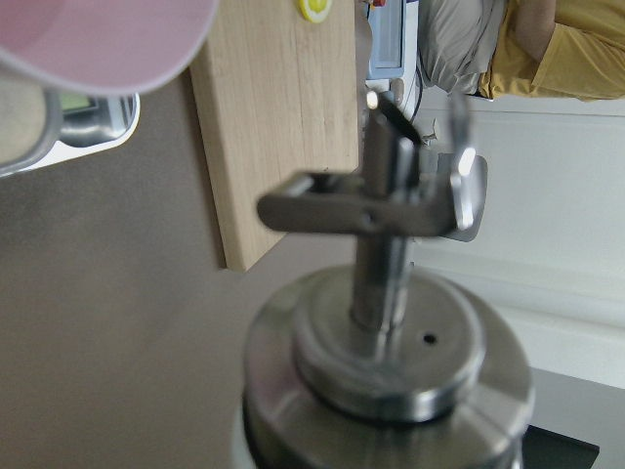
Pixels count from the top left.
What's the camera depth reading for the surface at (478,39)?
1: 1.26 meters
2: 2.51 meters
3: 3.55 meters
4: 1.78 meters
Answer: 1
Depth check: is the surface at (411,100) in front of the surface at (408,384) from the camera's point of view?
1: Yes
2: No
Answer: 2
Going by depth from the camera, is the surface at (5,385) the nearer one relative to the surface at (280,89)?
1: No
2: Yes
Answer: 2
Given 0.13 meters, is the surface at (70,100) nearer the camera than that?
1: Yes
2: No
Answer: 2
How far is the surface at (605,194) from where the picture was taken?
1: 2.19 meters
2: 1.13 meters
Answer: 1
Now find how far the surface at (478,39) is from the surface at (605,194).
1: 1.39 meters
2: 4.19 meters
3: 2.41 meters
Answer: 1
